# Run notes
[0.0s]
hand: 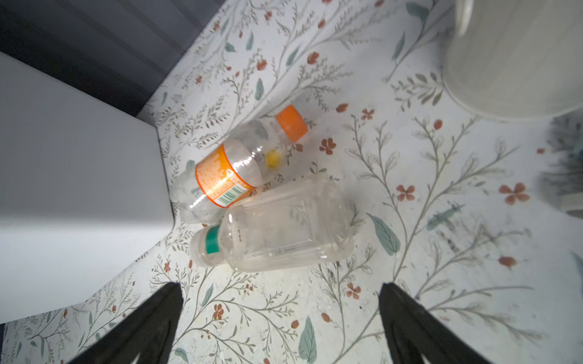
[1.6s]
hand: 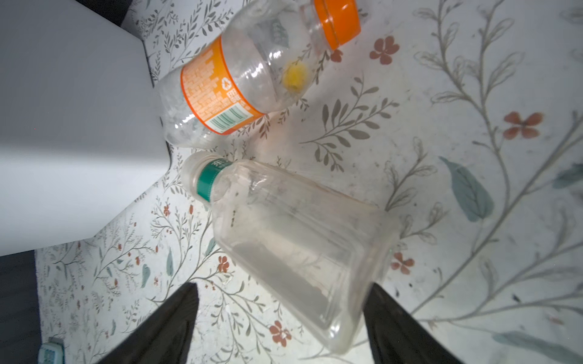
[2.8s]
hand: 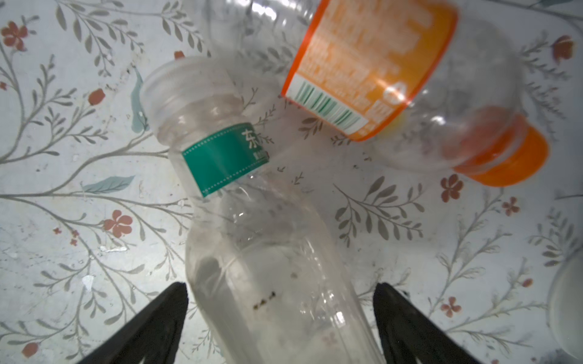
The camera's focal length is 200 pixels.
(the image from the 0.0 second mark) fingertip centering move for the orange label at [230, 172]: left: 44mm, up: 6mm
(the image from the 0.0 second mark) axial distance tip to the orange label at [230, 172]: 109mm
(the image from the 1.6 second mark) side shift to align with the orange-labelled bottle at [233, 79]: left: 26mm
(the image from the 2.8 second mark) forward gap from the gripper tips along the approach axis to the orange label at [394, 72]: 10mm
